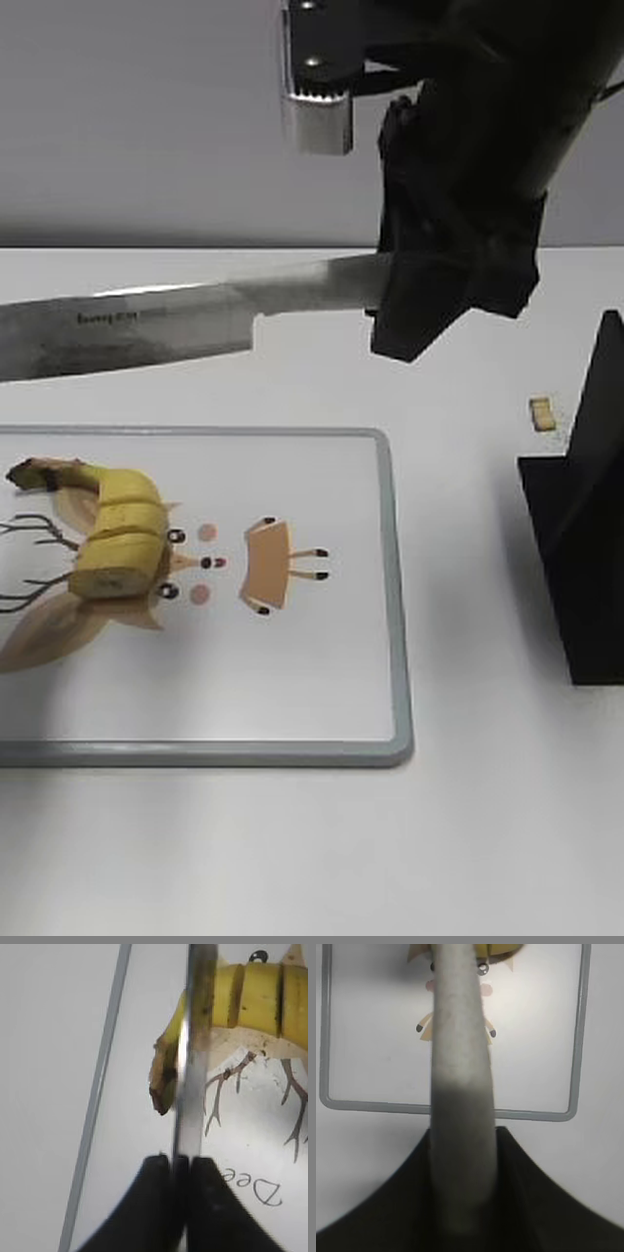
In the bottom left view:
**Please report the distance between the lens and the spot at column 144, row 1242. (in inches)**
about 3.2 in

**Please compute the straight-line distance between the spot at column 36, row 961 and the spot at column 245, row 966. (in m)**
about 0.159 m

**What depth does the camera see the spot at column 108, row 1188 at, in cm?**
about 31.5 cm

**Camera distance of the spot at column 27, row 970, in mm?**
about 335 mm

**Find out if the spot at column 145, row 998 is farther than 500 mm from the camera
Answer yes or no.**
no

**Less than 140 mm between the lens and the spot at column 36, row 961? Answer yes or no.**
no

